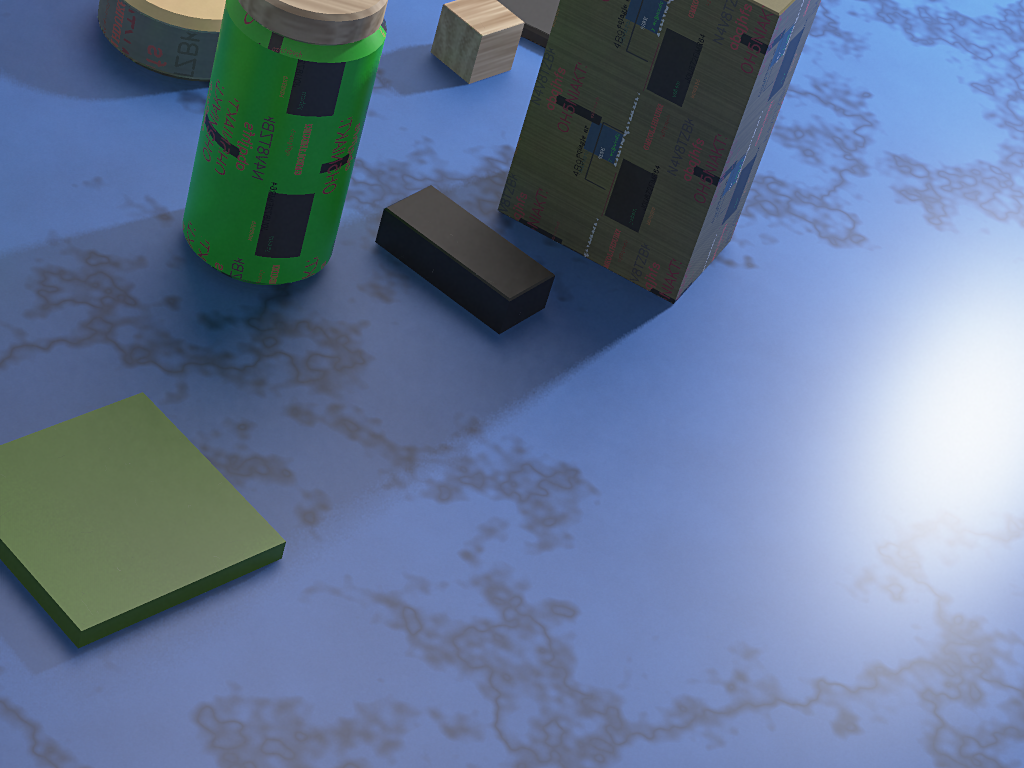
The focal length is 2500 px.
> What is the distance between the camera and the tile @ (122, 519), in cm? Tell me briefly.
The distance from the camera to the tile @ (122, 519) is 93.1 cm.
> Estimate the distance that separates pixel (571, 163) and the box @ (464, 259). Answer in cm. Tell me briefly.
The real-world distance between pixel (571, 163) and the box @ (464, 259) is approximately 7.3 cm.
> Say the depth of pixel (395, 612). Answer in cm. Tell me briefly.
In camera coordinates, pixel (395, 612) has a depth of 94.2 cm.
> What is the depth value of pixel (268, 217), in cm? Tell me briefly.
Along the camera's viewing axis, pixel (268, 217) is 103.7 cm out.
> Guess how far the box @ (464, 259) is from the lens. Answer in cm. Tell me briefly.
The range from the camera to the box @ (464, 259) is 108.2 cm.
> Estimate depth: pixel (571, 163). Answer in cm. Tell me briefly.
Pixel (571, 163) is at a depth of 111.5 cm.
